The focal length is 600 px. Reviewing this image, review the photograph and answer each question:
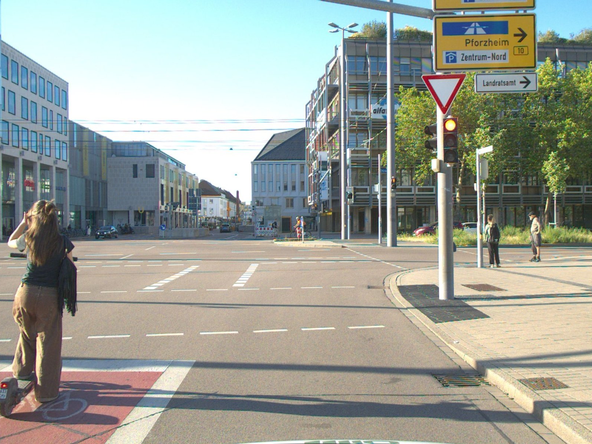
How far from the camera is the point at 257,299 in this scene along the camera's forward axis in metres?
11.3

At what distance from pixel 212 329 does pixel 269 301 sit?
8.66 ft

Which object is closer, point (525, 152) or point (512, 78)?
point (512, 78)

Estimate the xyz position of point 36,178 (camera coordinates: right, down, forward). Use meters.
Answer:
(-32.77, -5.27, 76.79)

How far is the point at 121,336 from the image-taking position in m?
7.81

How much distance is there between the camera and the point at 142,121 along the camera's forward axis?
1321 inches

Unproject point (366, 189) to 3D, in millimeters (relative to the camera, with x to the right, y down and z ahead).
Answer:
(7917, -3412, 66597)

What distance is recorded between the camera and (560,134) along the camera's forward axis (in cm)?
5318

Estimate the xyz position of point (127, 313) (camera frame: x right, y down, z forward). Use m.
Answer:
(-2.69, 1.39, 9.67)

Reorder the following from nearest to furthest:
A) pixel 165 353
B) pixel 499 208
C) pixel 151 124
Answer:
1. pixel 165 353
2. pixel 151 124
3. pixel 499 208

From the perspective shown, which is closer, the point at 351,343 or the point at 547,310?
the point at 351,343

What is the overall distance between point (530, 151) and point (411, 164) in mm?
13921

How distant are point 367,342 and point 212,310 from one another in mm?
3394

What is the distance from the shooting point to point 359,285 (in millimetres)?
13681

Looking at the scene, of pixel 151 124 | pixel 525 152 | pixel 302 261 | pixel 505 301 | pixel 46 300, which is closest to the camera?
pixel 46 300

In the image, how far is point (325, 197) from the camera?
2632 inches

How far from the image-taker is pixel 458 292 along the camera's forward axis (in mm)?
12043

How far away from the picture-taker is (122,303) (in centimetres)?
1079

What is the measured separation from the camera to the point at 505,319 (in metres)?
8.66

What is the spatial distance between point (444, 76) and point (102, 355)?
7.70 meters

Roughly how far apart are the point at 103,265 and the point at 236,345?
1364 centimetres

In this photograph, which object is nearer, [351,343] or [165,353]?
[165,353]

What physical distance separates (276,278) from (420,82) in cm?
640
